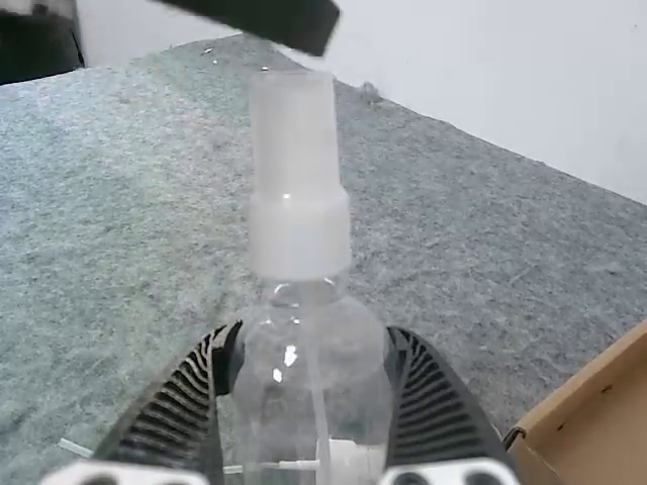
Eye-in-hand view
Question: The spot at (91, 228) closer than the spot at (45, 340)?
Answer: no

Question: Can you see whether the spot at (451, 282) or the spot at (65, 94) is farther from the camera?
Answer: the spot at (65, 94)

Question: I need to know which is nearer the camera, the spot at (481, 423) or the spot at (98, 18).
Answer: The spot at (481, 423), I think.

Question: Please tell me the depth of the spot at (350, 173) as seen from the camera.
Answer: The camera is 17.6 in from the spot at (350, 173).

